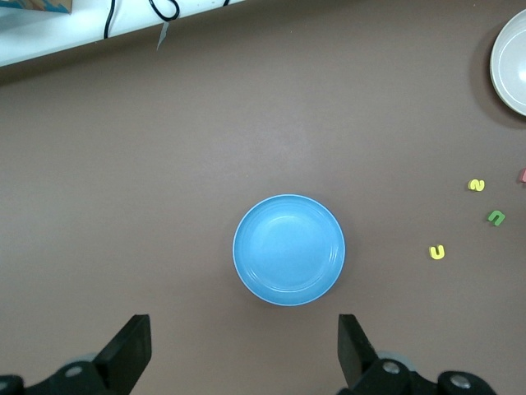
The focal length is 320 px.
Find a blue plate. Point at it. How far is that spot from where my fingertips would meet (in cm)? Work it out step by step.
Where the fingertips would meet: at (245, 321), depth ≈ 16.4 cm
Blue plate: at (289, 243), depth ≈ 57.5 cm
Ahead = object depth − fingertip depth = 57.5 − 16.4 = 41.1 cm
Right of the fingertips ≈ 5.4 cm
Down from the fingertips ≈ 1.3 cm
Distance = √(ahead² + right² + down²) = √(41.1² + 5.4² + 1.3²) = 41.5 cm
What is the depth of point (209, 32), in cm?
57.7
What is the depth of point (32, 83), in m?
0.588
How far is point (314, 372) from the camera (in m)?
0.585
